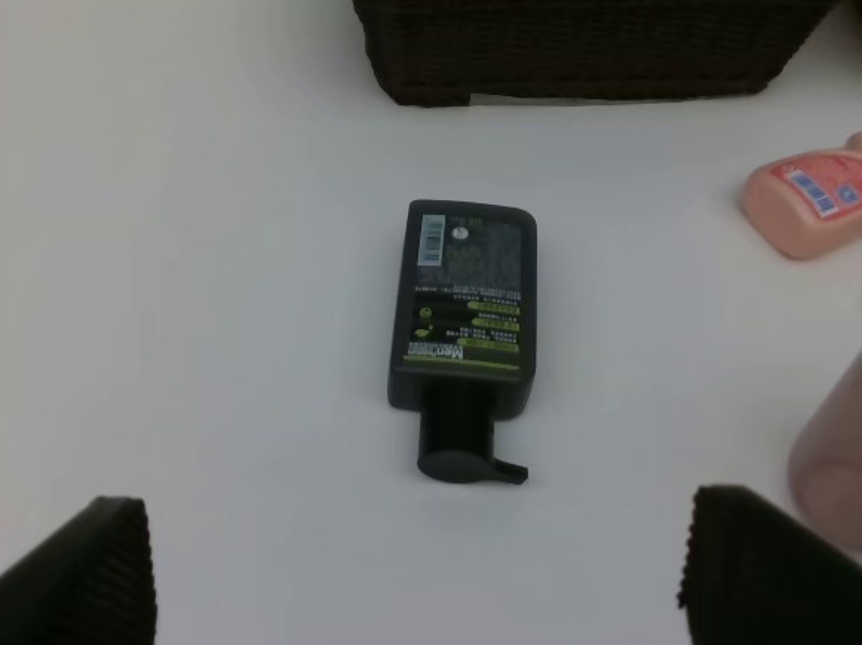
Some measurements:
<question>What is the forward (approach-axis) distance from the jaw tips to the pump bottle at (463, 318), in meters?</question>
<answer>0.265 meters</answer>
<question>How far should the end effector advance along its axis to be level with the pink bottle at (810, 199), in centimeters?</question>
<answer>32.8 centimeters</answer>
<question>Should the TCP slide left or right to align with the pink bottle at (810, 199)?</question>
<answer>right</answer>
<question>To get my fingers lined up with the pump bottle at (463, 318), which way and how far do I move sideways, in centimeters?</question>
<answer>2.9 centimeters to the right</answer>
